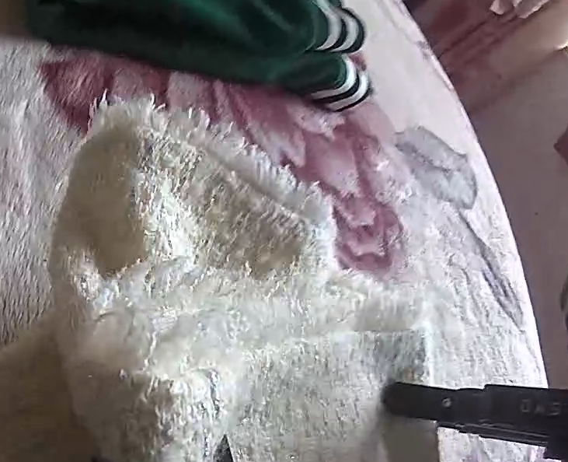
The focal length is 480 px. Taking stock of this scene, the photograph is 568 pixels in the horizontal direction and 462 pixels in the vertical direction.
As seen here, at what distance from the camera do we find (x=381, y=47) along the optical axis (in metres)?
0.70

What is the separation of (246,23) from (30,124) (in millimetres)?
191

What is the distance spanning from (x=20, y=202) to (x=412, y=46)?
2.443ft

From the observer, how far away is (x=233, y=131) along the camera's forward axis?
1.290 ft

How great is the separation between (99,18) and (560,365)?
1.81 metres

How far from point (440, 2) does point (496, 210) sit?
0.99 m

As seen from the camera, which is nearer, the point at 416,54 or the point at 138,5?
the point at 138,5

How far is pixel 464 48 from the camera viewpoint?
53.35 inches

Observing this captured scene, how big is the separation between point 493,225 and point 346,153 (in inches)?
12.67

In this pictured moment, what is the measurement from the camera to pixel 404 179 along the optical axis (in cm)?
54.9

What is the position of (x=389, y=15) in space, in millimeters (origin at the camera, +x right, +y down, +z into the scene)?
(214, -396, 810)

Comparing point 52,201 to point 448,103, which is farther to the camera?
point 448,103

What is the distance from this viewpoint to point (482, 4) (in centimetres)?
126.1

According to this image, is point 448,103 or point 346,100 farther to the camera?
point 448,103

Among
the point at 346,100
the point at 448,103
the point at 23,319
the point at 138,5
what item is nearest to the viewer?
the point at 23,319

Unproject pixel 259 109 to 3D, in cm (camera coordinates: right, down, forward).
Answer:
(-1.8, -11.1, 43.0)

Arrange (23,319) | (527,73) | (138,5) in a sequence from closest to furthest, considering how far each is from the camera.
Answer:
(23,319) < (138,5) < (527,73)

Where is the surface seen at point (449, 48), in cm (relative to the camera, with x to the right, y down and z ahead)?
(54.7, -57.7, 137.5)

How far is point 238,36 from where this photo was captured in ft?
1.21

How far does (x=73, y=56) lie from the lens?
323 millimetres

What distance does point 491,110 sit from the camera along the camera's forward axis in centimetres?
162.6

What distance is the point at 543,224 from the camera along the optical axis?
1.56 metres

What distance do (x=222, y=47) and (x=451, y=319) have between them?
0.36m
